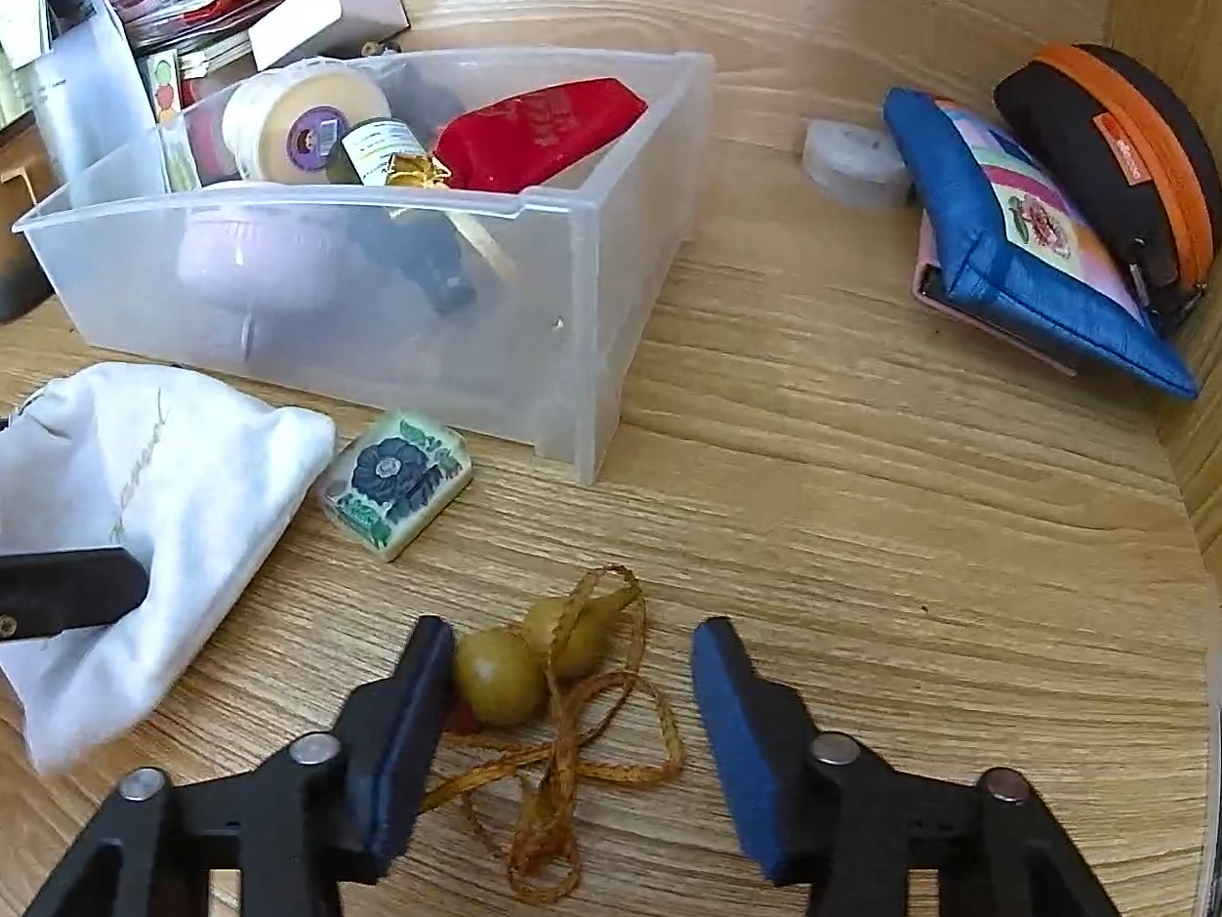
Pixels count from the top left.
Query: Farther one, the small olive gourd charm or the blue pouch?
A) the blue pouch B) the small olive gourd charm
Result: A
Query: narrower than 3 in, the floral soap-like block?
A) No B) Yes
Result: B
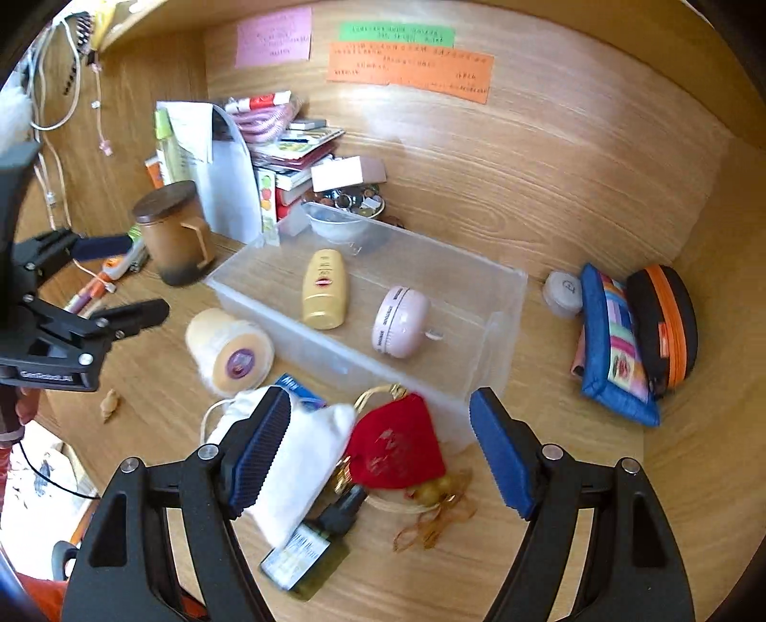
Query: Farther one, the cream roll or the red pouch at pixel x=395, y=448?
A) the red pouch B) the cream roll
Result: B
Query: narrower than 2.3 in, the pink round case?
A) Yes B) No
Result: A
